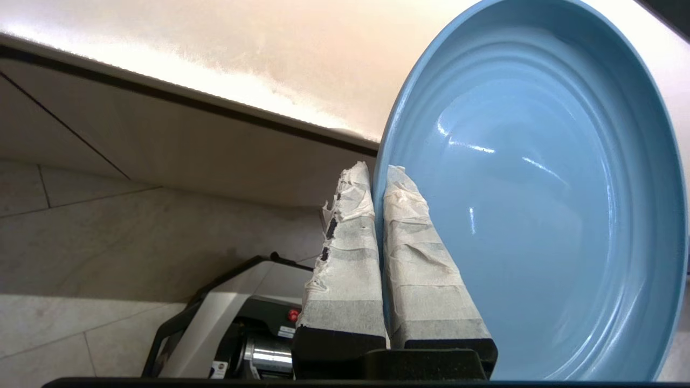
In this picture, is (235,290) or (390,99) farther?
(235,290)

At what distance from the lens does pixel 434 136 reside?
0.152 metres

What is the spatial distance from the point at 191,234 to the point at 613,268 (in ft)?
3.303

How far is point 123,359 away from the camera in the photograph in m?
0.898

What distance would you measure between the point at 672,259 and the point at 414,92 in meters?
0.156

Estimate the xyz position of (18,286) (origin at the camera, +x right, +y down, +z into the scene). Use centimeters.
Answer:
(-77.5, 20.7, 82.1)

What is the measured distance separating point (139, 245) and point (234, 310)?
1.251 ft

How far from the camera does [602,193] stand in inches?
7.12

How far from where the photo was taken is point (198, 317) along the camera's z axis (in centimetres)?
74.6

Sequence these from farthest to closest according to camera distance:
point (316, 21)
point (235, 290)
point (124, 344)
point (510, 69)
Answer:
point (124, 344), point (235, 290), point (316, 21), point (510, 69)

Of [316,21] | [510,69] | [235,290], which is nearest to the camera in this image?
[510,69]

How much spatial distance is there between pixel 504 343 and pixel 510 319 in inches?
0.43

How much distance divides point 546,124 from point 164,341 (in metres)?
0.925

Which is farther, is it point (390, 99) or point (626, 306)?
point (390, 99)

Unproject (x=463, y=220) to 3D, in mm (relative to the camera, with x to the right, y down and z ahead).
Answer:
(52, 10, 157)

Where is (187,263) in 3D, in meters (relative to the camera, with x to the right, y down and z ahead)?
(-0.449, 0.183, 0.989)

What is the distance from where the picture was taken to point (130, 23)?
0.608ft

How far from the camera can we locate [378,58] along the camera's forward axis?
0.255 meters

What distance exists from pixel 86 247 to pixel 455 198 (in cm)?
102.7

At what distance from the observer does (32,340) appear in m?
0.824

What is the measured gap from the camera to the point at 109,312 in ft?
2.935

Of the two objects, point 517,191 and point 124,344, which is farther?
point 124,344

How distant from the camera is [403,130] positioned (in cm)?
13.9
